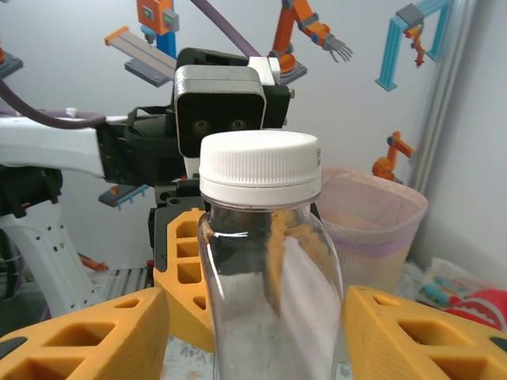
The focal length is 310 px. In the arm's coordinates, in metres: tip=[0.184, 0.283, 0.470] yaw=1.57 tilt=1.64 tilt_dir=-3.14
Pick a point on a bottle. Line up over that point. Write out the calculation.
Bottle: at (265, 277)
Spot straight below the gripper: (256, 303)
Gap right in the image ≈ 0.002 m
Gap up in the image ≈ -0.004 m
Image right, in the arm's axes = (cos(yaw), sin(yaw)) = (cos(1.57), sin(1.57)) = (0.001, 1.000)
Image up, in the arm's axes = (-sin(yaw), cos(yaw)) = (-1.000, 0.001)
Move = gap right × image right + gap up × image up = 0.002 × (0.001, 1.000) + (-0.004) × (-1.000, 0.001) = (0.004, 0.002) m
Goal = tip + move = (0.184, 0.283) + (0.004, 0.002) = (0.188, 0.285) m
Distance to move = √(0.004² + 0.002²) = 0.004 m
Lined up before moving (within 0.02 m)? 0.004 < 0.02, so yes
